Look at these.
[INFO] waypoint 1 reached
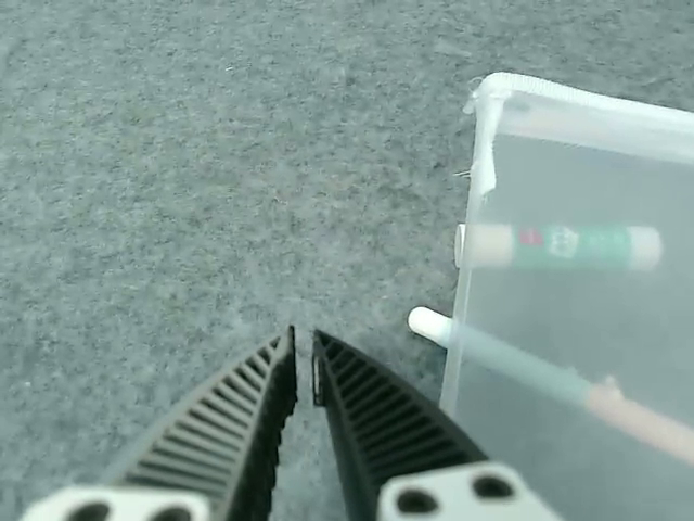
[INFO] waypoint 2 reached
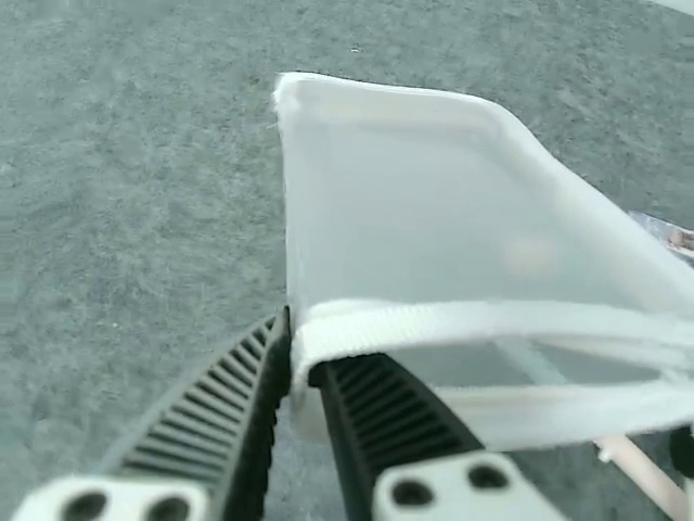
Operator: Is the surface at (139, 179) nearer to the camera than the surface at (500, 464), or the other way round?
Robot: the surface at (500, 464)
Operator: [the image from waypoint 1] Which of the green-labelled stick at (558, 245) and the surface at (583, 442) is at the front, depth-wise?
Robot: the surface at (583, 442)
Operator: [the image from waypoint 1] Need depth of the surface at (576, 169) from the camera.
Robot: 0.222 metres
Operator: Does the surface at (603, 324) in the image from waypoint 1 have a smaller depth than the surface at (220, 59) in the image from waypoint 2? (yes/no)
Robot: yes
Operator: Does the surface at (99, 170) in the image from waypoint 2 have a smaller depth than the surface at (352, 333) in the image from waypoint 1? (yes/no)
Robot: no
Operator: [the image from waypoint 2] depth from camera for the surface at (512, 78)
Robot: 0.294 metres
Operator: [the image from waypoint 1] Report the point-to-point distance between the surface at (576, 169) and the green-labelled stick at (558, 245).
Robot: 0.041 metres
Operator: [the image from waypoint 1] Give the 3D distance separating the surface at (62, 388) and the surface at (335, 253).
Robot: 0.121 metres
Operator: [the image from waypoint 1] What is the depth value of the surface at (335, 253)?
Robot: 0.215 metres
